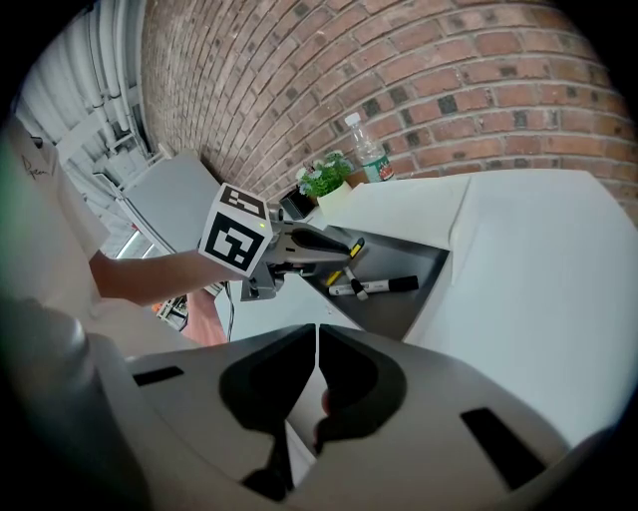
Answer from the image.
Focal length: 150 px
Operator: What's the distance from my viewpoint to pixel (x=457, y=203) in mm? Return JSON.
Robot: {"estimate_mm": 146}
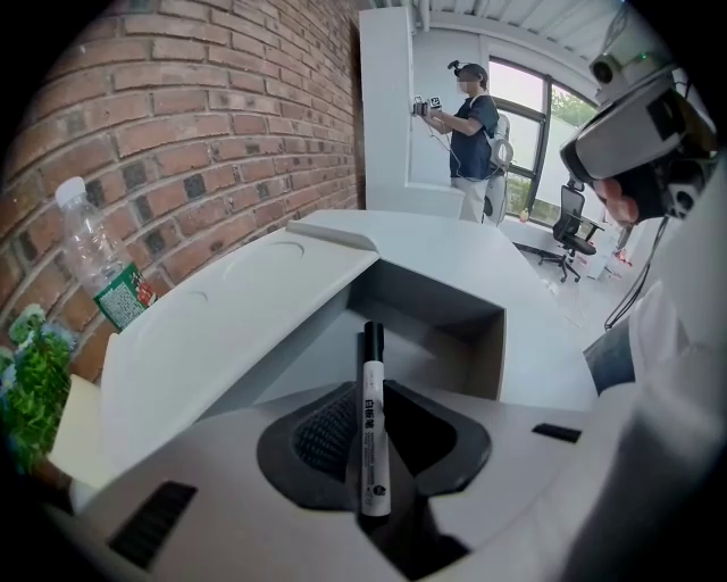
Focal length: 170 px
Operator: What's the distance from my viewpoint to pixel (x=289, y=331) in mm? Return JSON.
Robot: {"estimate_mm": 92}
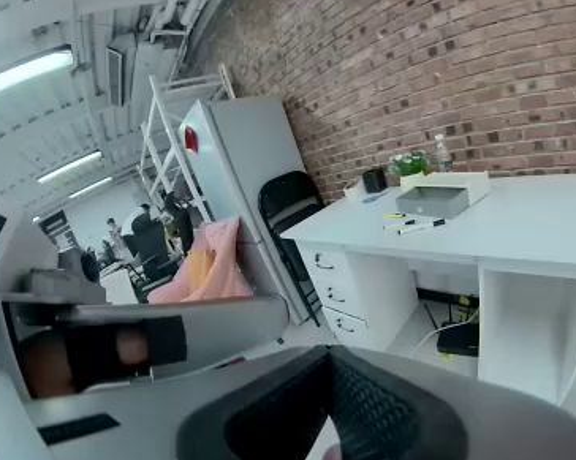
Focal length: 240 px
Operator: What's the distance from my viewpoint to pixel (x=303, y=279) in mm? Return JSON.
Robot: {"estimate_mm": 1435}
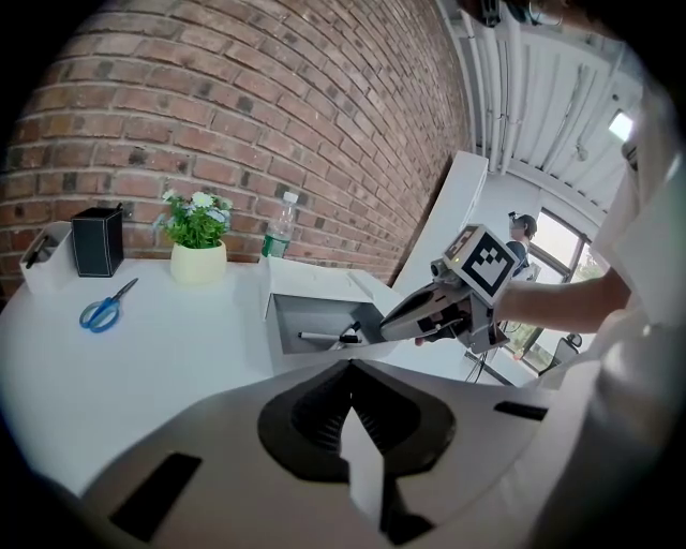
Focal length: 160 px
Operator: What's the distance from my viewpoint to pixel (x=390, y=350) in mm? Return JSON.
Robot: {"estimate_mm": 309}
